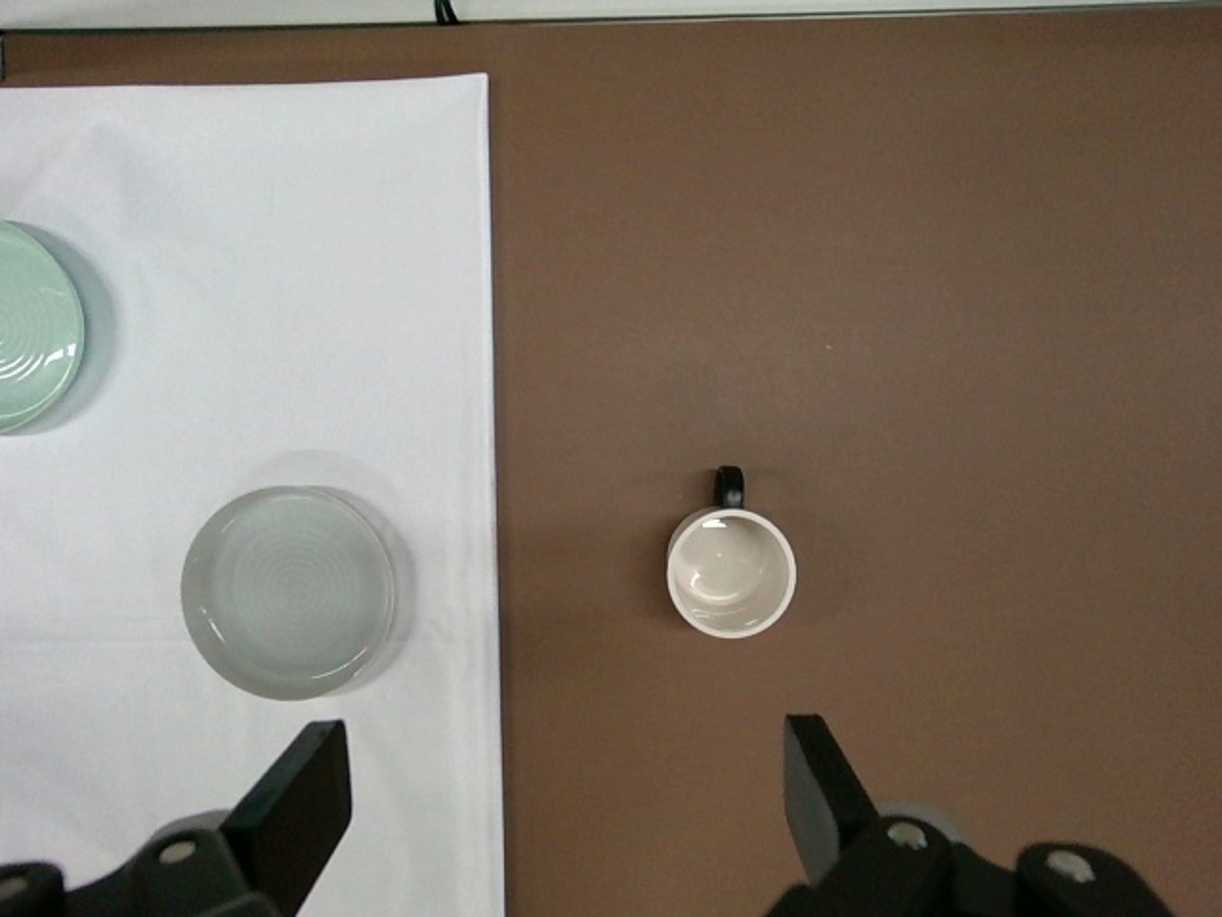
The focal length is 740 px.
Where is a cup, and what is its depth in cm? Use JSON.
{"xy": [732, 568], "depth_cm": 62.6}
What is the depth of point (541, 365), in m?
0.63
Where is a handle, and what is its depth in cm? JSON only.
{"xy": [728, 488], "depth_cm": 58.9}
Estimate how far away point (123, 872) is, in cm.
10.1
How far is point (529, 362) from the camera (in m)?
0.63
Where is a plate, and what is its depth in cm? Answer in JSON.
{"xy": [287, 572], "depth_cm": 63.6}
